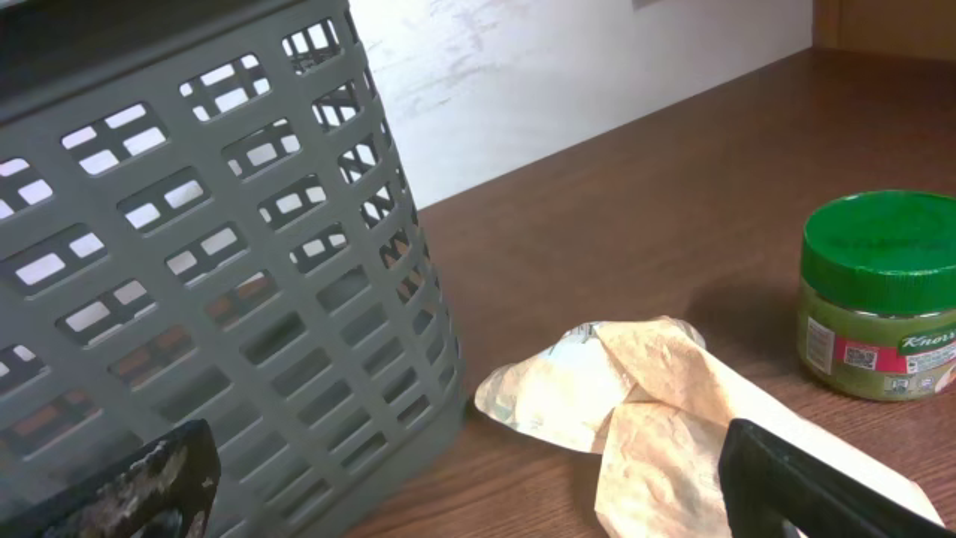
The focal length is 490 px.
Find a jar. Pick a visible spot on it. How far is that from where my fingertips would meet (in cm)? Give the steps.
Where the fingertips would meet: at (472, 445), depth ≈ 9.5 cm
Jar: at (877, 260), depth ≈ 20.7 cm
Ahead = object depth − fingertip depth = 20.7 − 9.5 = 11.2 cm
Right of the fingertips ≈ 17.4 cm
Down from the fingertips ≈ -3.8 cm
Straight-line distance = √(ahead² + right² + down²) = √(11.2² + 17.4² + (-3.8)²) = 21.0 cm
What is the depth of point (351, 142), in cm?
19.8
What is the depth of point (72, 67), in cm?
13.7
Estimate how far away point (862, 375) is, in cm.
23.4
